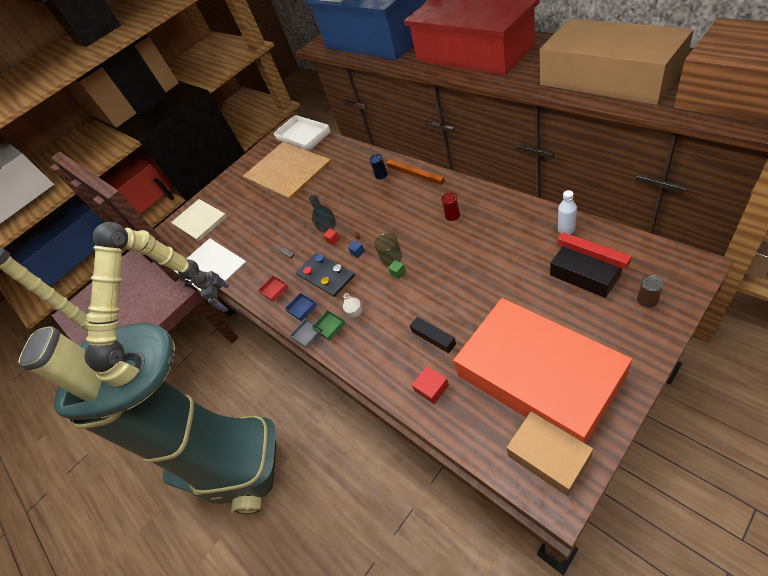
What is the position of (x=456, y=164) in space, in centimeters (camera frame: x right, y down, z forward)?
(52.2, -88.9, 341.8)

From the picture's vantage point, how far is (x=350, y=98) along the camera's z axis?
368.1cm

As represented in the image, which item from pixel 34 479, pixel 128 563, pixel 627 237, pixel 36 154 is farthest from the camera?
pixel 36 154

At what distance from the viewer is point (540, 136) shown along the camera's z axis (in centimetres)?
273.5

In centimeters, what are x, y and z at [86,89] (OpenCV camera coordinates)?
(-189.4, -126.4, 302.4)

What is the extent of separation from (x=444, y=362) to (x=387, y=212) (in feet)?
2.897

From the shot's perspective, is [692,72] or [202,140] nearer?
[692,72]

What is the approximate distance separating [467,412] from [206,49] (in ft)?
11.744

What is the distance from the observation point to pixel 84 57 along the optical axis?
2827mm

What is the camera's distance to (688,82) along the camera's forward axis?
81.02 inches

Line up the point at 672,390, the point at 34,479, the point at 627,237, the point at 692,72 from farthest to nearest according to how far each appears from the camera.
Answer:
the point at 34,479 → the point at 672,390 → the point at 692,72 → the point at 627,237

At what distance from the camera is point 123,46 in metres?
2.821

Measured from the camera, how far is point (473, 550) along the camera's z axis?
204.4 cm

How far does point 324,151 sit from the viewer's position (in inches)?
109.19

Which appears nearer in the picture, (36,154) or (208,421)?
(208,421)

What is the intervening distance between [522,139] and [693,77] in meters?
0.949

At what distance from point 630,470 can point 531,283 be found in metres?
0.980

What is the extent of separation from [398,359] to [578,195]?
1.758 metres

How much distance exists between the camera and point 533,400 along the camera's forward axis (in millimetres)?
1452

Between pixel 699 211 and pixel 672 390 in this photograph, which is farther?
pixel 699 211

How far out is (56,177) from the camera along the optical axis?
3091 millimetres

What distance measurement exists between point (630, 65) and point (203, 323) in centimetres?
291.1

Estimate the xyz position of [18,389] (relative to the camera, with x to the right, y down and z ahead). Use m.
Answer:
(-2.592, 0.720, 3.369)
